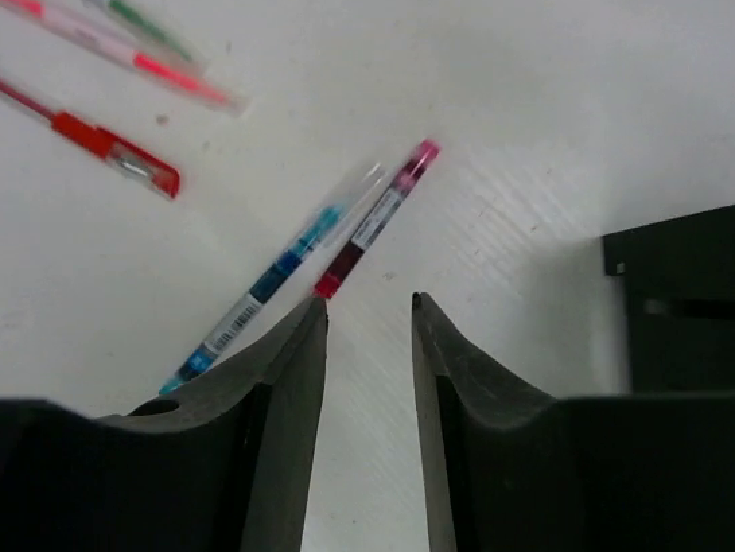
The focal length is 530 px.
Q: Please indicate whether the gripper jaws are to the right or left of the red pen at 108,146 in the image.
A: right
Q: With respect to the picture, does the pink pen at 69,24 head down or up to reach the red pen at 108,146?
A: down
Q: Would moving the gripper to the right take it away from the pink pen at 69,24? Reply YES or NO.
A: YES
